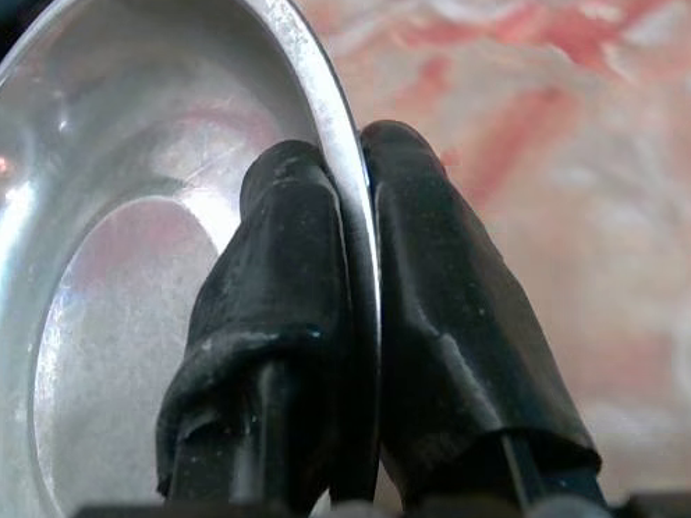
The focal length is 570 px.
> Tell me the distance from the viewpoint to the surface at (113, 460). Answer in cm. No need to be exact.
That's 14 centimetres.
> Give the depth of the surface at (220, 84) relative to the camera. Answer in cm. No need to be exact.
Looks like 14 centimetres.
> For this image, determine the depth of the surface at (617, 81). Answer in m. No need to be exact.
About 0.23 metres from the camera.
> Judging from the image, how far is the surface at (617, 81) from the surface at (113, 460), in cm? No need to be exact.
Estimated: 23 centimetres.
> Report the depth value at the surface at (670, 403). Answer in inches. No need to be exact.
Roughly 6 inches from the viewpoint.
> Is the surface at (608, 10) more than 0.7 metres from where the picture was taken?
No
